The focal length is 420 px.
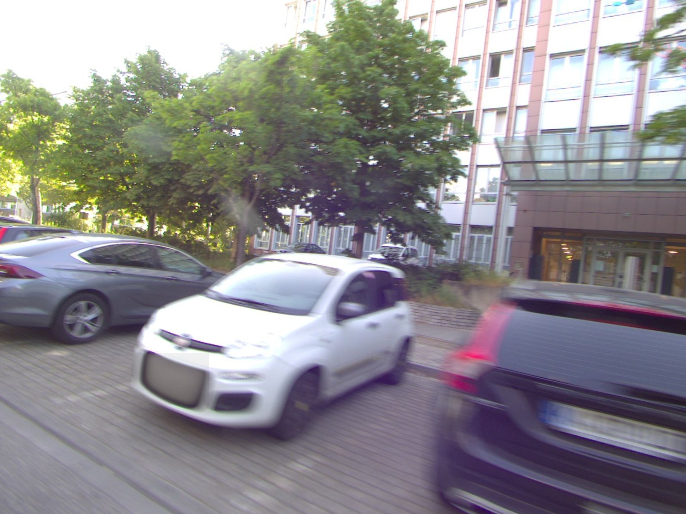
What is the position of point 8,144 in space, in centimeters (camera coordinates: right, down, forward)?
(-1302, -423, 1649)

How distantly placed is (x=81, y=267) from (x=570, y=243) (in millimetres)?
23961

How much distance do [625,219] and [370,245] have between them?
15447 mm

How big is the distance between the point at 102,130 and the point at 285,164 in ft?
41.5

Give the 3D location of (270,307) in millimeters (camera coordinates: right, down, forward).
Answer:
(-668, 449, 3881)

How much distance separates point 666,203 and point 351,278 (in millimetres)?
17543

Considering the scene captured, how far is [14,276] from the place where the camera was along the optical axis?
4957 mm

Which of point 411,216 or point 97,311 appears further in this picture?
point 411,216

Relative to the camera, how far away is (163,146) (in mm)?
16307

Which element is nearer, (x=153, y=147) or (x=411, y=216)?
(x=411, y=216)

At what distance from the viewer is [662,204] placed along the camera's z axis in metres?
16.6

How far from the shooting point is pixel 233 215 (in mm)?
14897

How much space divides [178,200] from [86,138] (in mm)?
6227

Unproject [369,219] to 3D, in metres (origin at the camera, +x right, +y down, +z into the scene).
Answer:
(0.96, -1.28, 15.29)

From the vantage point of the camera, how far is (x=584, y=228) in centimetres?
1788

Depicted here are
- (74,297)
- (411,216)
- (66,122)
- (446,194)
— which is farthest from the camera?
(446,194)

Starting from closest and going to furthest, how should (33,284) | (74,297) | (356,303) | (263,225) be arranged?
(356,303) → (33,284) → (74,297) → (263,225)

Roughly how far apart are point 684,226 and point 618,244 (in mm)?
2714

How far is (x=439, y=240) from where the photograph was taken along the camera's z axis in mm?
14027

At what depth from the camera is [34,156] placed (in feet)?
56.7

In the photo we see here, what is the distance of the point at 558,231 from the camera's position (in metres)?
19.0

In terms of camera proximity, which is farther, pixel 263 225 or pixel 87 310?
pixel 263 225

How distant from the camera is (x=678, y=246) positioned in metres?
18.8
